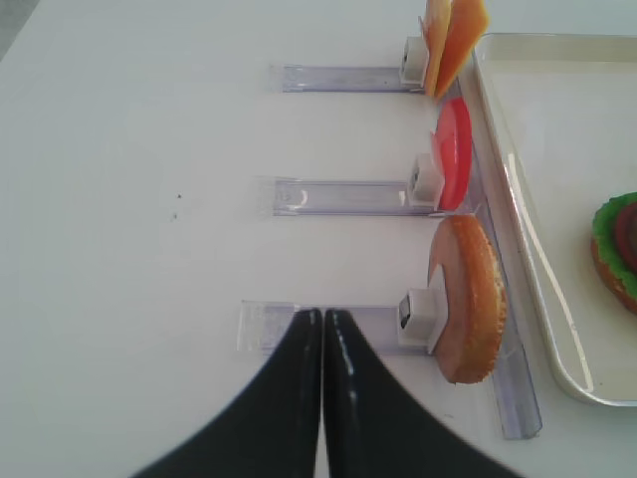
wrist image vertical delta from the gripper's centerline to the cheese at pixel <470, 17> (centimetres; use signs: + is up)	7.6
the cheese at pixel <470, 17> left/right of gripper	right
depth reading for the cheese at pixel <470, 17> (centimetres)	39.9
